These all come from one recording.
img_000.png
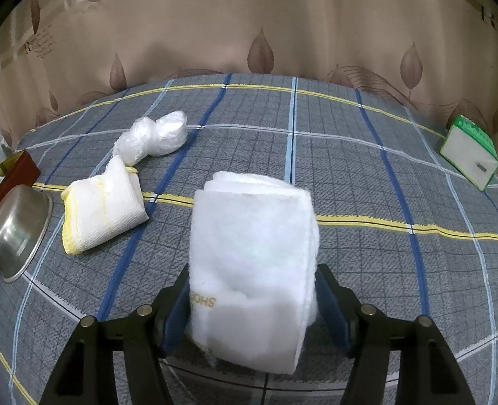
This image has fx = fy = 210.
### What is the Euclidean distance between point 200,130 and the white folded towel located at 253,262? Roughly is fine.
About 185 mm

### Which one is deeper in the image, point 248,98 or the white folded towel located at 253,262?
Point 248,98

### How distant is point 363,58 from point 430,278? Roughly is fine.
About 334 mm

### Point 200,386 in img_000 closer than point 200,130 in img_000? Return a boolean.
True

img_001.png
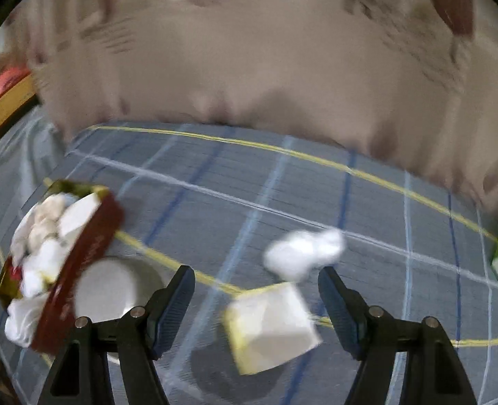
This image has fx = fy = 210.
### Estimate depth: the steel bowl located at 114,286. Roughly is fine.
About 153 mm

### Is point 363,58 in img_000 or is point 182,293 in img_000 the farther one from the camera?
Point 363,58 in img_000

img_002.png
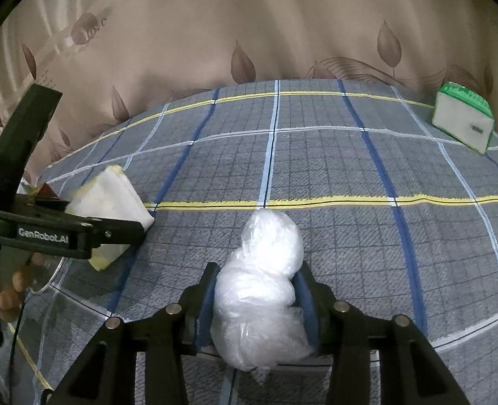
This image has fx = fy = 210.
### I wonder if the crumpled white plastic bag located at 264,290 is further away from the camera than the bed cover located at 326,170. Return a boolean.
False

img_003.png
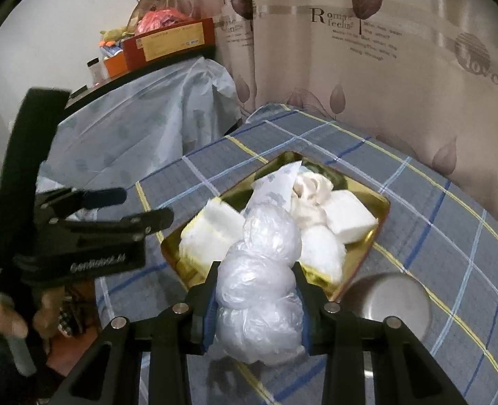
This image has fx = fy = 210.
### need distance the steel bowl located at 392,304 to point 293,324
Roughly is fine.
About 140 mm

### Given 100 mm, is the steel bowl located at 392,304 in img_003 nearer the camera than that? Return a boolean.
False

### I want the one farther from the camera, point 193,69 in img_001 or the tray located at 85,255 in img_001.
Point 193,69 in img_001

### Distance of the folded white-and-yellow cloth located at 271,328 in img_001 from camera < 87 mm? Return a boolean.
False

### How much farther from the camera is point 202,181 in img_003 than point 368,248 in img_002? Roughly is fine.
244 mm

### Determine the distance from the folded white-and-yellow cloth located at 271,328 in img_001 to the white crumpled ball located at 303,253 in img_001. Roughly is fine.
About 74 mm

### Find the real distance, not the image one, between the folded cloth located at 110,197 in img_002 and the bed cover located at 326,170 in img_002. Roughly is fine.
About 196 mm

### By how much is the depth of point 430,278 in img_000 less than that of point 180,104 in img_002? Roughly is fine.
241 mm

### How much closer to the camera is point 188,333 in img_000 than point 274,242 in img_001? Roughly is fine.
145 mm

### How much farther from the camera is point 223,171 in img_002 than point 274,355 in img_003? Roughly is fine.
123 mm

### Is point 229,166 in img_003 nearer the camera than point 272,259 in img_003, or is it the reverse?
Point 272,259 in img_003

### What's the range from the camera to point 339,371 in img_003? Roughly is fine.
About 42 mm

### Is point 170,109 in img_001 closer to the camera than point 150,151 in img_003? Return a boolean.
True

